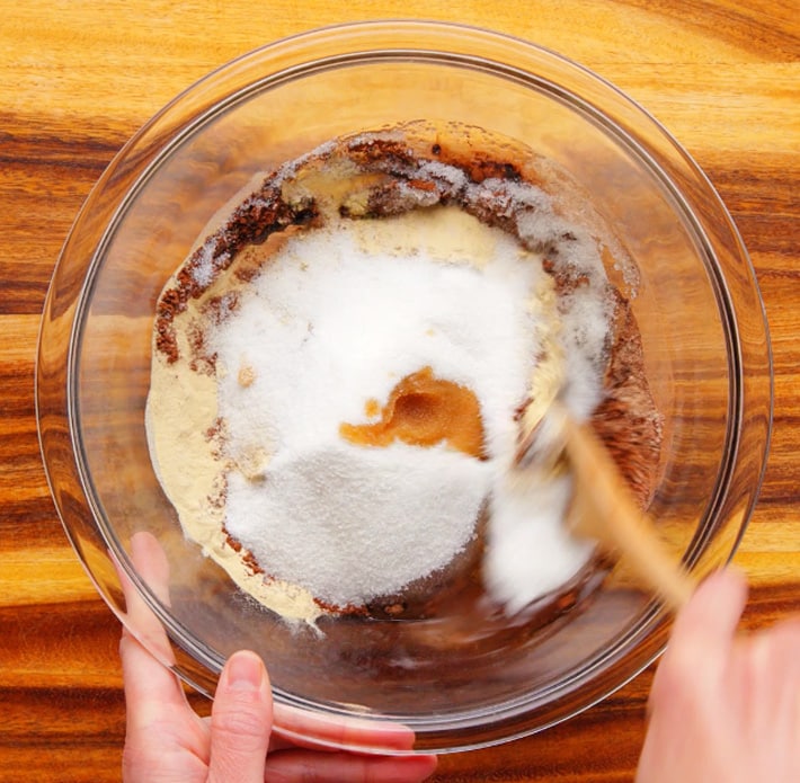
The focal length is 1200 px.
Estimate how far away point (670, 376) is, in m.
0.452
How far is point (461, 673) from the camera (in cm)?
44.6
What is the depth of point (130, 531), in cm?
44.2
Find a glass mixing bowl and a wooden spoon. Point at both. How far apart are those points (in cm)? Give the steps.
Glass mixing bowl: pixel (284, 128), depth ≈ 45.0 cm
Wooden spoon: pixel (614, 510), depth ≈ 43.9 cm
Gap in the image plane ≈ 18.7 cm
Depth gap = 45.0 - 43.9 = 1.1 cm
Straight-line distance = √(gap in the image plane² + depth gap²) = √(18.7² + 1.1²) = 18.7 cm
